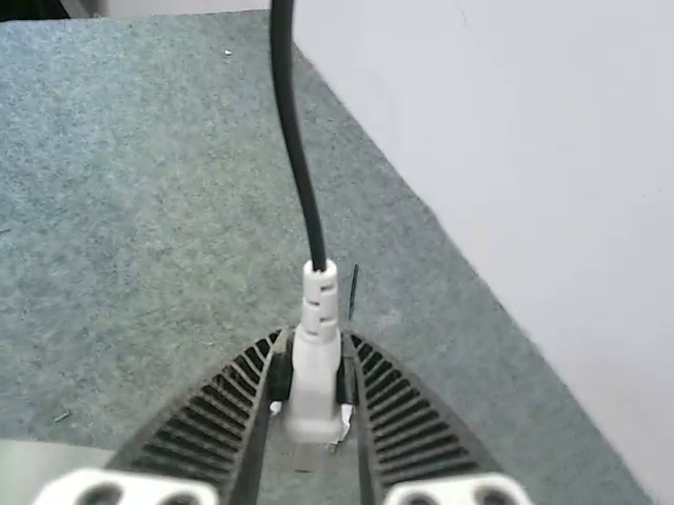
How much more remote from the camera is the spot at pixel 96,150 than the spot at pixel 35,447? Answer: 6 inches
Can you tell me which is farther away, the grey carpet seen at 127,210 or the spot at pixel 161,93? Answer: The spot at pixel 161,93
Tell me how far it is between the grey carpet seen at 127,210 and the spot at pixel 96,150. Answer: 3 inches
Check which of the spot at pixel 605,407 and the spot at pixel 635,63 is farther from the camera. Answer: The spot at pixel 605,407
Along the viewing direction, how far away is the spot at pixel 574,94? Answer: 16 inches
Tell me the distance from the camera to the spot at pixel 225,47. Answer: 23 inches
